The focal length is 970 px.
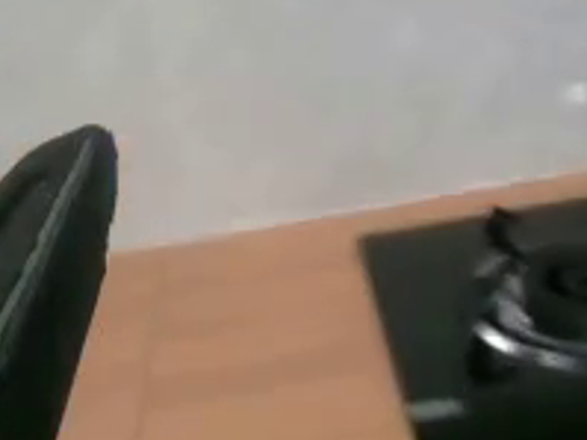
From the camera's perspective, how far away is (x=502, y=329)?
741 millimetres

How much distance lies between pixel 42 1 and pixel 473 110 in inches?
16.51

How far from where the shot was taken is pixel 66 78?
916 millimetres

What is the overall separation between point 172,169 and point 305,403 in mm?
336

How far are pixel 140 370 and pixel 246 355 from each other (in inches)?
3.30

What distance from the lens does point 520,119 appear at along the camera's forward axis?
973 mm

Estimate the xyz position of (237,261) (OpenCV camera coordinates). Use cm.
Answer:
(-4.9, 3.8, 92.6)

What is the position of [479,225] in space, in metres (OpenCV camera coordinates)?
(0.178, 0.006, 0.902)

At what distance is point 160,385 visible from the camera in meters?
0.760

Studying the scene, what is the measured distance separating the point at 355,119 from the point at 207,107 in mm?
144

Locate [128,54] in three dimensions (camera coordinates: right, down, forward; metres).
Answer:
(-0.148, -0.152, 0.909)

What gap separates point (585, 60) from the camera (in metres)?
0.948

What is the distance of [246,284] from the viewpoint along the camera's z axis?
2.893ft

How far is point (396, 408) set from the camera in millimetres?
688

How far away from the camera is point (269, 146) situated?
0.964 meters

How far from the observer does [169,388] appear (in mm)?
758
